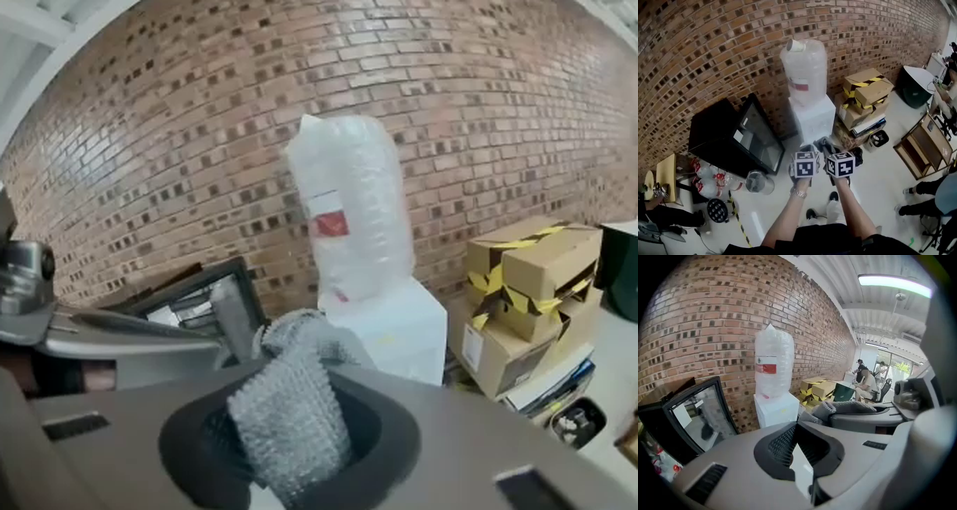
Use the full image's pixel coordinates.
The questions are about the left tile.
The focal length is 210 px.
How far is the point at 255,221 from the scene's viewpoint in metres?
0.711

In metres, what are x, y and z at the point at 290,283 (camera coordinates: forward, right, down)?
(0.783, -0.107, 0.106)

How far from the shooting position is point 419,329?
0.453m

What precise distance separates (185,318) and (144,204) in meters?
0.514

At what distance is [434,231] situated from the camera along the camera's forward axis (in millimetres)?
758

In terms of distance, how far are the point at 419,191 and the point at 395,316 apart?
18.87 inches

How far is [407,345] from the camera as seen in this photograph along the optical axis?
465 millimetres

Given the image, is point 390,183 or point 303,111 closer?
point 390,183

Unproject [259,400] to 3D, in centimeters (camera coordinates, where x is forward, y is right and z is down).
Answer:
(6.5, -2.0, 5.2)

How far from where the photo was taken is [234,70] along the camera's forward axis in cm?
54.9

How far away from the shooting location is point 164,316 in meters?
0.464

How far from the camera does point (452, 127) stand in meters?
0.647

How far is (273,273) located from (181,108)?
0.704 metres

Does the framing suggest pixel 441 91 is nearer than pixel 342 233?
No

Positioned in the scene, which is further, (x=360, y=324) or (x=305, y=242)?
(x=305, y=242)

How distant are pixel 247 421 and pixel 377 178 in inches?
16.70

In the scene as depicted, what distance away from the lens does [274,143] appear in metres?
0.638
